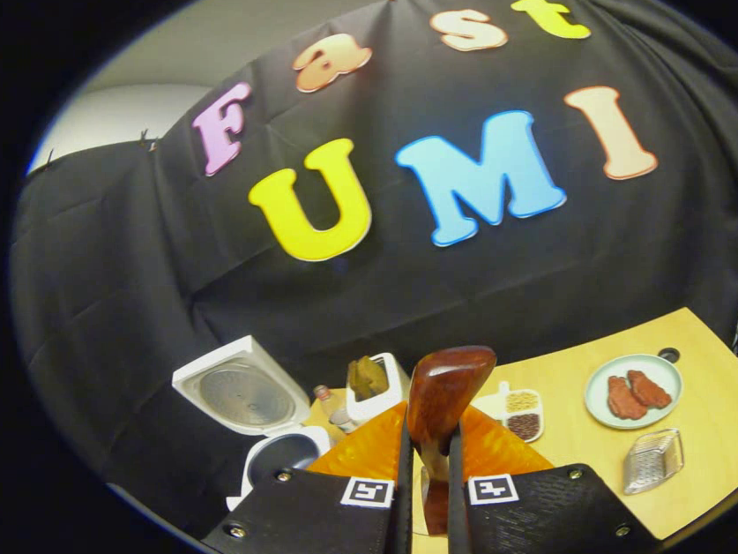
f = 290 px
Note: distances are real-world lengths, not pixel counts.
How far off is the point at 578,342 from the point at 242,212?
41.8 inches
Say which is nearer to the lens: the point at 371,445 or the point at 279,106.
The point at 371,445
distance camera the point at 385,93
22.3 inches
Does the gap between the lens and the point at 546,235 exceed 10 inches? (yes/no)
Yes
